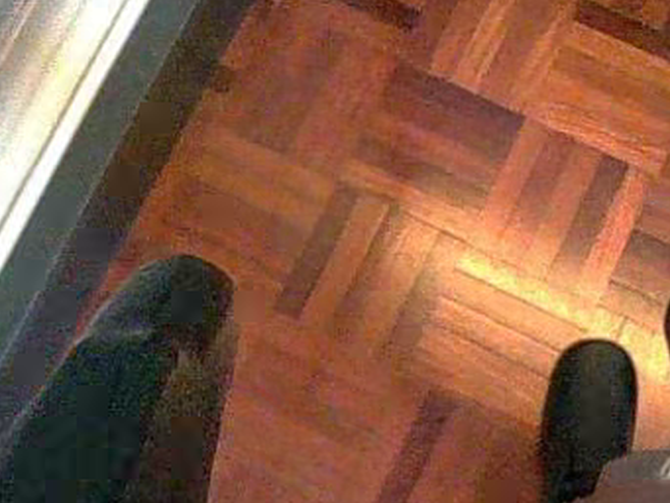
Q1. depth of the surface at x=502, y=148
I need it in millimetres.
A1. It's about 676 millimetres away.

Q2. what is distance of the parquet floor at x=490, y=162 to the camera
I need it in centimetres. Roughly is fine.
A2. Roughly 67 centimetres from the viewpoint.

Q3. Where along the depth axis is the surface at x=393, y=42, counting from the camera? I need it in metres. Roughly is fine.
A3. Approximately 0.70 metres.

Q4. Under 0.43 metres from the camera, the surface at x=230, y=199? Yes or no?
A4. no

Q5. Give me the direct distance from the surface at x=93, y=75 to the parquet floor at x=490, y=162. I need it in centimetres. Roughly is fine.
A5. It comes to 32 centimetres.

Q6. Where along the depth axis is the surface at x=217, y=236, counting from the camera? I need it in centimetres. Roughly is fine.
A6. I'd estimate 68 centimetres.

